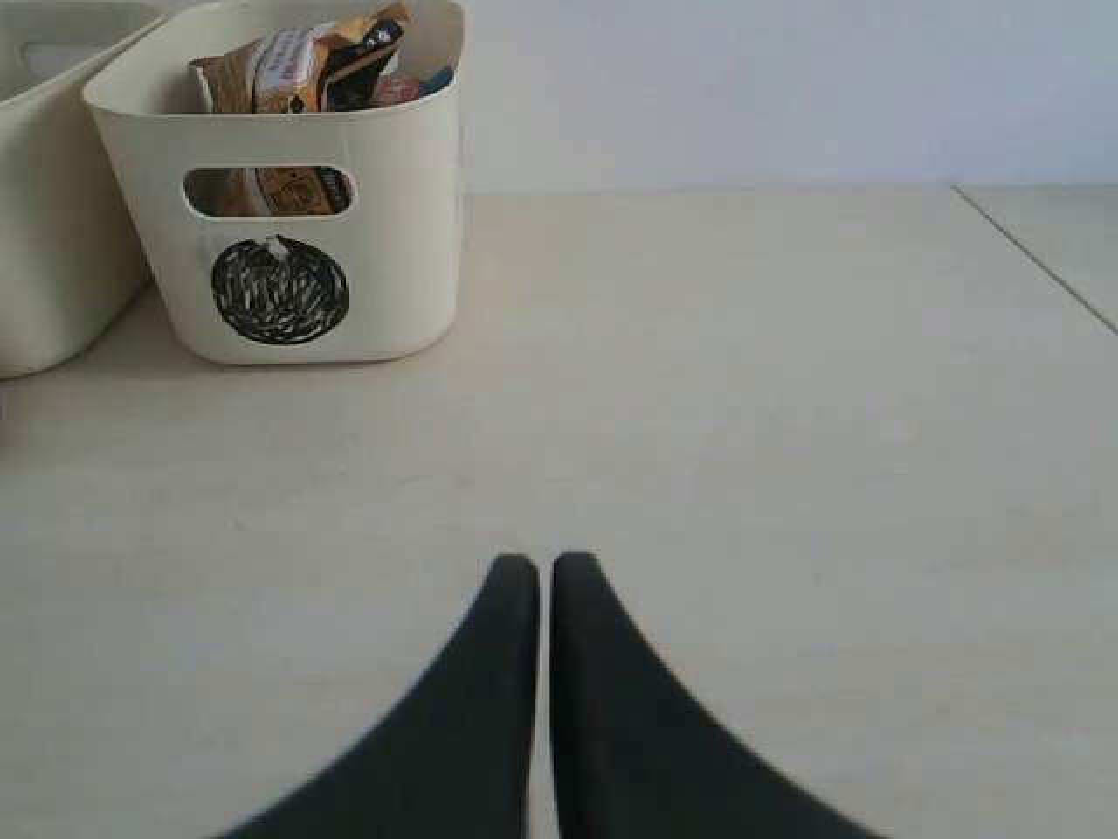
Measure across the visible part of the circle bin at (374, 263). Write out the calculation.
Actual size: about 16.1 cm
Opposite edges: (121, 181), (460, 181)
Size in the image = 460 - 121 = 339 px
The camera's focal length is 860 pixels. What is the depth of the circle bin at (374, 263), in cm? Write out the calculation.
Depth = focal length * actual size / size in the image = 860 * 16.1 / 339 = 40.8 cm
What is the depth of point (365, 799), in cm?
6.4
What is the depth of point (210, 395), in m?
0.458
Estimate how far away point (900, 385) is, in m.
0.466
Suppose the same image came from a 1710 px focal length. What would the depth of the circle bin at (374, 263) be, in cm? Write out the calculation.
Depth = focal length * actual size / size in the image = 1710 * 16.1 / 339 = 81.2 cm
